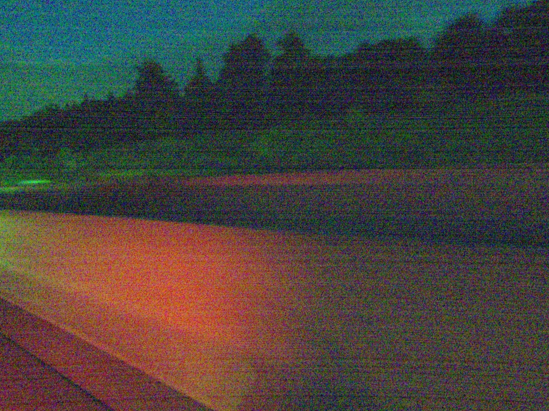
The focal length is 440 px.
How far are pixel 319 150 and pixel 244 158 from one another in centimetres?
863

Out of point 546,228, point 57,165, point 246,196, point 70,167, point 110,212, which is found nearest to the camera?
point 546,228

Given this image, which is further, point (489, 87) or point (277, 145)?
point (489, 87)

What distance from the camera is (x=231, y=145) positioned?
46619mm

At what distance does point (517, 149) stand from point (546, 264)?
25266 mm

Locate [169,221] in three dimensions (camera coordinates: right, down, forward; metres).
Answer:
(-1.44, 0.22, 6.26)

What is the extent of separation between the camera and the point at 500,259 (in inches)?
76.8

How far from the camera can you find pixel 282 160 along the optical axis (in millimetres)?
37692

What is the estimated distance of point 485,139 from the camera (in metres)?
25.9

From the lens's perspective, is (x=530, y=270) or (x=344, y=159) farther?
(x=344, y=159)

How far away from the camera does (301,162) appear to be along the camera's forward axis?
1394 inches

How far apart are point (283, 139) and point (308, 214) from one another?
36.8 meters

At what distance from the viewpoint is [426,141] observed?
2916cm

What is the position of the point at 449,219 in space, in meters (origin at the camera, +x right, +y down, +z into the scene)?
(1.43, 0.11, 3.53)

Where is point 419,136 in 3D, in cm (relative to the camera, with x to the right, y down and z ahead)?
(1020, -471, 3029)

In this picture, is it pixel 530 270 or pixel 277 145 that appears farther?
pixel 277 145

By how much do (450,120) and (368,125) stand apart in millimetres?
7506

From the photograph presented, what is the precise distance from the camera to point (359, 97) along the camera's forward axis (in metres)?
75.3

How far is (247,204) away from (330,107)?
74.4m

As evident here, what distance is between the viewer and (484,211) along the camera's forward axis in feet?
10.9

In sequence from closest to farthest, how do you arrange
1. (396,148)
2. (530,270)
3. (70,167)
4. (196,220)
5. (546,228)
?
(530,270)
(546,228)
(196,220)
(396,148)
(70,167)

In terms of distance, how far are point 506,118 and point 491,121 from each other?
1.12m

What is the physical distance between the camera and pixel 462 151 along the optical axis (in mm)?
25934
